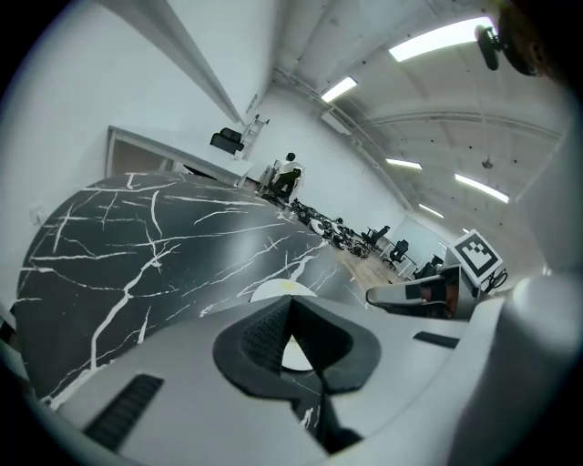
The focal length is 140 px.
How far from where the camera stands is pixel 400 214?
548.5 centimetres

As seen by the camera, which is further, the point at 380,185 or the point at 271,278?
the point at 380,185

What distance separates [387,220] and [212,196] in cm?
695.5

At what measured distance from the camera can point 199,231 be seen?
25.1 centimetres

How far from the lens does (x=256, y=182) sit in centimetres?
409.3

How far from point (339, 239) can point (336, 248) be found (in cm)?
33.5

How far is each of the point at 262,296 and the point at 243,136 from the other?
14.422 feet

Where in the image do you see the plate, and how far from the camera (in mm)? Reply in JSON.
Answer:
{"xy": [265, 290], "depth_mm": 214}

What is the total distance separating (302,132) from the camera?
3644 mm

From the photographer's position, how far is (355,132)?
3.453 meters

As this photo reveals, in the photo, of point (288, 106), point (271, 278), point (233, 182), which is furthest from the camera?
point (288, 106)

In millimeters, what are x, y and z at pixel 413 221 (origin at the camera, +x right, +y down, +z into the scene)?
(5459, -385, 4875)

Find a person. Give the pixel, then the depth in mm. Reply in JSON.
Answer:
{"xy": [289, 174], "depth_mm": 2607}

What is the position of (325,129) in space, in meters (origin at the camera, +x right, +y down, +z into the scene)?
(1.137, -3.168, 3.685)

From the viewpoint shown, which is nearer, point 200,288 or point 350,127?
point 200,288

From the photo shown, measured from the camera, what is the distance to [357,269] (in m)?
2.555

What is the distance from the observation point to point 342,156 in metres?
4.113

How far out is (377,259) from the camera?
4.257 m

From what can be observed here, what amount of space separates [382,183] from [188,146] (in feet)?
19.865
